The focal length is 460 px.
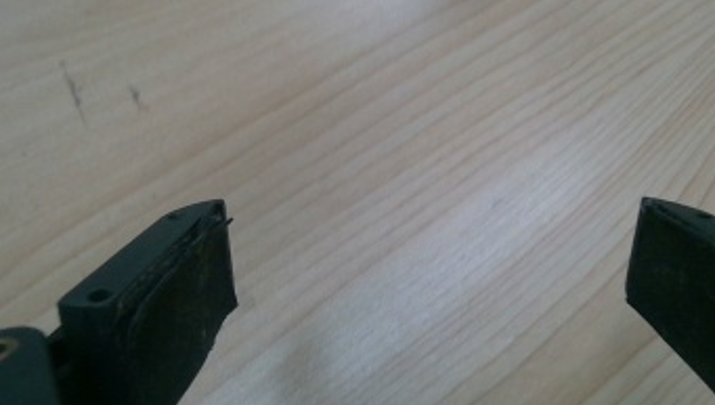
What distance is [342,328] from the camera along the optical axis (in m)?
0.135

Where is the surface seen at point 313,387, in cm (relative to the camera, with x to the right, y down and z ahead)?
(-1.2, 5.1, 12.8)

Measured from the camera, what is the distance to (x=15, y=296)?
148 millimetres

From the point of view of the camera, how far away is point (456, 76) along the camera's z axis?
0.175 m

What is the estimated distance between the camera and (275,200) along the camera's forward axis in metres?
0.156

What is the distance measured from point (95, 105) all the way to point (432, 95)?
133mm

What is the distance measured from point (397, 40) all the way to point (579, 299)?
12.1 cm

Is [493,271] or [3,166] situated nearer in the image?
[493,271]

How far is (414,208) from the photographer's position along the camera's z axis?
15.0cm

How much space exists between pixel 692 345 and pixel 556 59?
0.130m

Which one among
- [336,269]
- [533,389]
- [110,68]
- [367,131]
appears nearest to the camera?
[533,389]

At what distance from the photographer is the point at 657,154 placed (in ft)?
0.496

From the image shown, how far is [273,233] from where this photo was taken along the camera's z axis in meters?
0.150

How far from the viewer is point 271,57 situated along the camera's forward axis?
0.617 feet

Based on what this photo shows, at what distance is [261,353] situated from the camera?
133 mm

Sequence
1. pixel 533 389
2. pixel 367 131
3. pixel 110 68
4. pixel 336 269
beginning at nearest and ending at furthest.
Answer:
pixel 533 389
pixel 336 269
pixel 367 131
pixel 110 68

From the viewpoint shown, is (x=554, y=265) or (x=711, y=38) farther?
(x=711, y=38)

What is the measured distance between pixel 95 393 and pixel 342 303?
8.2 centimetres

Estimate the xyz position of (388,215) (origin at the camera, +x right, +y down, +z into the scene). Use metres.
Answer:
(0.010, 0.004, 0.150)

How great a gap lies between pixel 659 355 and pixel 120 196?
0.580 ft

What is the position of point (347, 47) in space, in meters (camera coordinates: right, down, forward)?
(-0.004, -0.064, 0.187)

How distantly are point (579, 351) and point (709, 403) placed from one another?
1.34 inches

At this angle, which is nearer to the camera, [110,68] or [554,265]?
[554,265]
